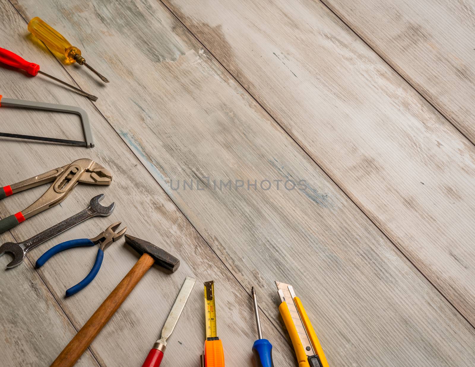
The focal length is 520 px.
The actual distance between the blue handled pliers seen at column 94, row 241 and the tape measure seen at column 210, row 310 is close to 20.0cm.
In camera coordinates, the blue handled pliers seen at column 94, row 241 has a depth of 76.6cm.
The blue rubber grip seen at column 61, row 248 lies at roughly 75.7cm from the camera.
